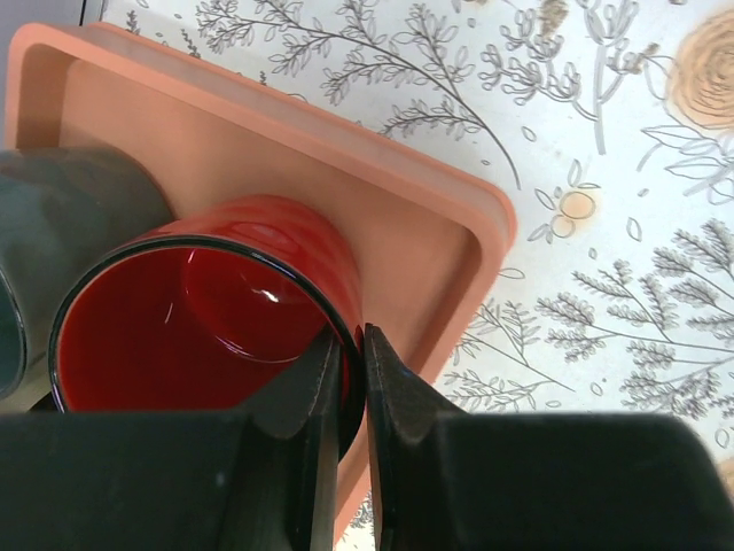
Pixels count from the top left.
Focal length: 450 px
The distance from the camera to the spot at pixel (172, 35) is 20.7 centimeters.
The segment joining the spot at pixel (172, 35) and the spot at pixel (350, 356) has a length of 17.9 centimeters.
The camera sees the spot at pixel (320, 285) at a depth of 12.0 centimeters.
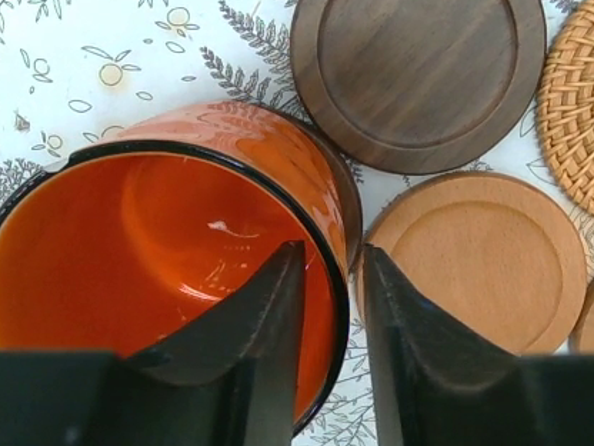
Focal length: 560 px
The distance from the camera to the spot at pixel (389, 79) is 19.5 centimeters.
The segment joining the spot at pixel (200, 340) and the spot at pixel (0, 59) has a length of 18.0 centimeters.
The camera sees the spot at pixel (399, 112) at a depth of 19.8 centimeters.
